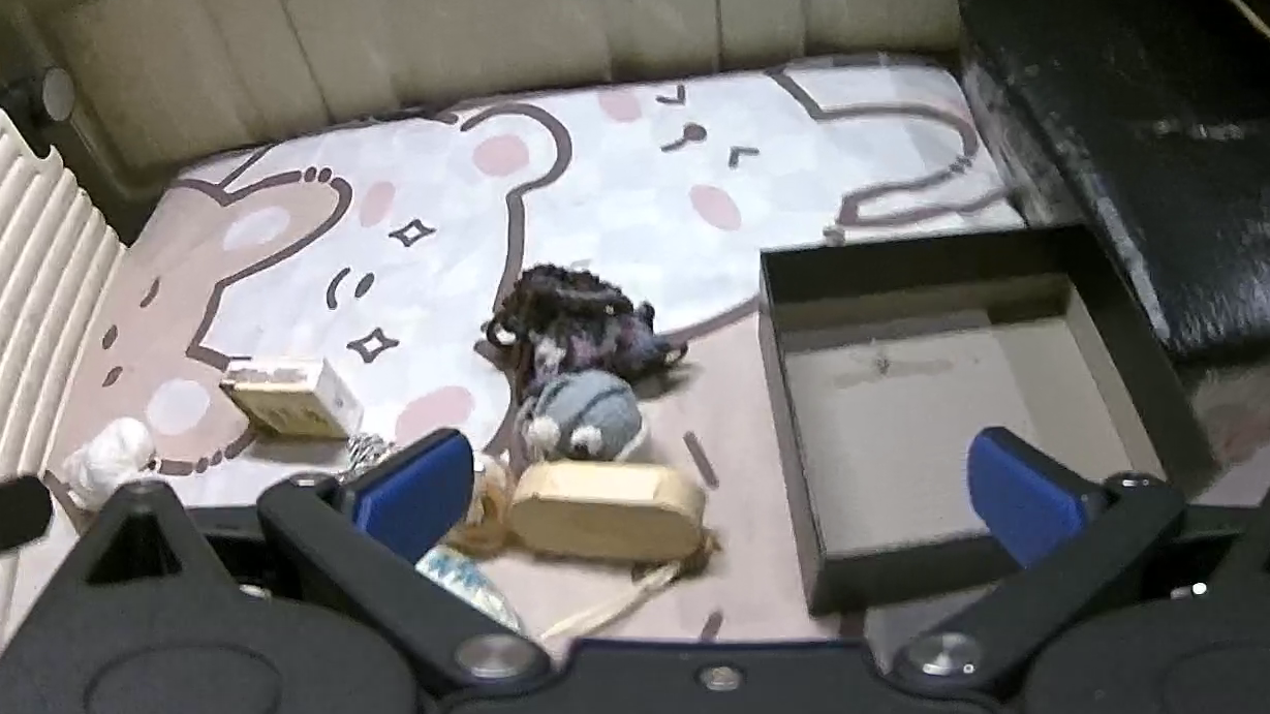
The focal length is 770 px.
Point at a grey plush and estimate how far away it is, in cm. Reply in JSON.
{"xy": [587, 410], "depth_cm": 35.7}
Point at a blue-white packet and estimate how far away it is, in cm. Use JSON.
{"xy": [467, 576], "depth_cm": 32.1}
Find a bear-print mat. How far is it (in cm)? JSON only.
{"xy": [607, 169], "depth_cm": 55.7}
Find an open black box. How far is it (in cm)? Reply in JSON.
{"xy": [949, 407], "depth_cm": 40.8}
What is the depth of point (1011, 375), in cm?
42.0
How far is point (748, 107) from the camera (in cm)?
59.4
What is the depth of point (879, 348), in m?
0.437
